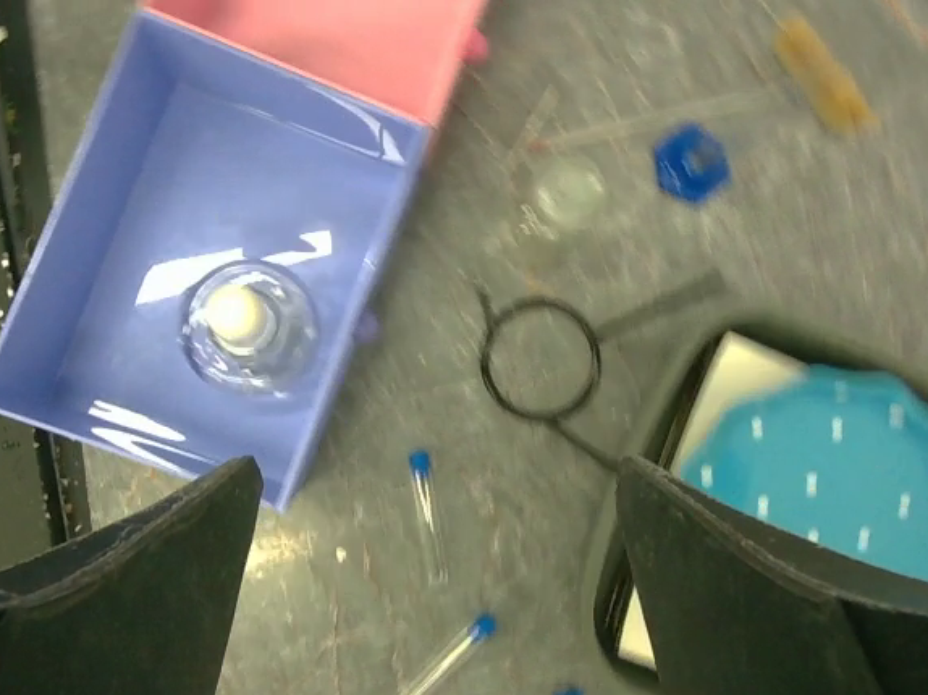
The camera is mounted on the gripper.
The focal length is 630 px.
[request] Would a person carrying the purple tray located at [215, 160] over to the pink tray located at [395, 52] have to move it toward the right or the left side of the photo?
[reply] right
[request] Suppose the gripper extends 500 mm forward. Do the fingertips end up short of the point level with the pink tray located at [395, 52]? Answer yes or no.
[reply] no
[request] To put the purple tray located at [215, 160] at the pink tray located at [395, 52], which way in the frame must it move? Answer with up or down.
[reply] up
[request] Would the fingertips stop short of being level with the purple tray located at [215, 160] if the gripper moved 700 mm the way it points? Answer yes or no.
[reply] no
